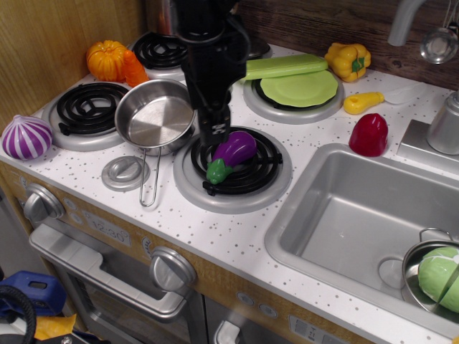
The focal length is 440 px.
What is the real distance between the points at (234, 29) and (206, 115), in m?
0.073
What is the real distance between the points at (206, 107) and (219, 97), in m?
0.019
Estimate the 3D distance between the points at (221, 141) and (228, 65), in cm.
7.6
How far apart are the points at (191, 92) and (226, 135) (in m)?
0.061
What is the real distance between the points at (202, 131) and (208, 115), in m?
0.021
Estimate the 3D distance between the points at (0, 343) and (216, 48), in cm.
25.5
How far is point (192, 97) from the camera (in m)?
0.437
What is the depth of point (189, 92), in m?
0.431
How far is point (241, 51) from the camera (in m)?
0.361
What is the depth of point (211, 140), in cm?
40.8
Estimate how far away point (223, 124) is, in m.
0.369
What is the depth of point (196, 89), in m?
0.430
